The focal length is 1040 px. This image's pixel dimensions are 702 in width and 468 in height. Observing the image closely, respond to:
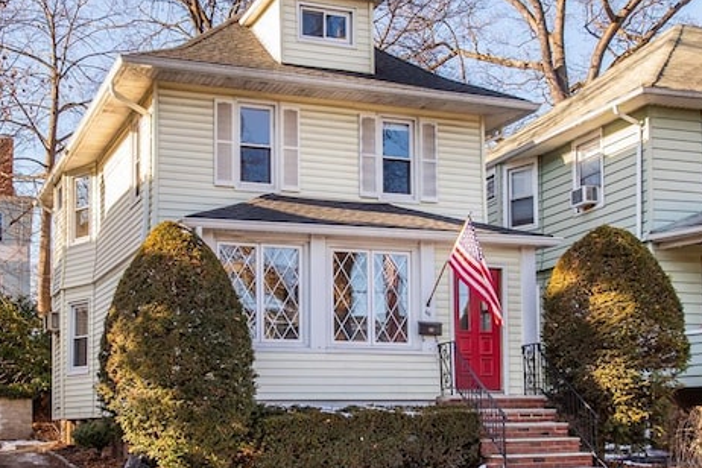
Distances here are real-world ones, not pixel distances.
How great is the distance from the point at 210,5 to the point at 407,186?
14.8 meters

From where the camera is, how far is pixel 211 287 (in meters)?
12.8

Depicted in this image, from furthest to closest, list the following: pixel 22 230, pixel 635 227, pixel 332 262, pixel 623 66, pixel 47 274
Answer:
pixel 22 230 > pixel 47 274 > pixel 623 66 > pixel 635 227 > pixel 332 262

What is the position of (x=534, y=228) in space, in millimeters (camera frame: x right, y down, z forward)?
(3947, -115, 22331)

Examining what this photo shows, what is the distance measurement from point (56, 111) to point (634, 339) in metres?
20.2

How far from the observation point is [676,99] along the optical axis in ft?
61.2

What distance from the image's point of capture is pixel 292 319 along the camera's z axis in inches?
607

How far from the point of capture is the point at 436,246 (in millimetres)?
16120

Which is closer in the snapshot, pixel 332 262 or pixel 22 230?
pixel 332 262

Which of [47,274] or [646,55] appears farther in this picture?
[47,274]

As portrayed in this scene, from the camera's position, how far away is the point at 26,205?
32415 millimetres

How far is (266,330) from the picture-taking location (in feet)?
49.9

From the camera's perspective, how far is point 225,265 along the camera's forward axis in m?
15.1

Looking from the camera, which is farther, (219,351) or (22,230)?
(22,230)

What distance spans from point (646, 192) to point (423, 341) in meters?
5.68

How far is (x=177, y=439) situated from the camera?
39.7 feet

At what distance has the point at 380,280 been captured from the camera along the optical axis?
1582 centimetres

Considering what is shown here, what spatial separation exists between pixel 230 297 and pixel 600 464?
548cm

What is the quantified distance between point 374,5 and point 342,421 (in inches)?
308

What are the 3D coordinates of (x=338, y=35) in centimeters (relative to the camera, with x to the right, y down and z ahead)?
(-22, -334, 1738)

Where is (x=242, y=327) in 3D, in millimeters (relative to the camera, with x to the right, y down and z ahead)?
(-1355, 1165, 12917)

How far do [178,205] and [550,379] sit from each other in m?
6.14

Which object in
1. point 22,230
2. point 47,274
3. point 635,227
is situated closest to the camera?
point 635,227
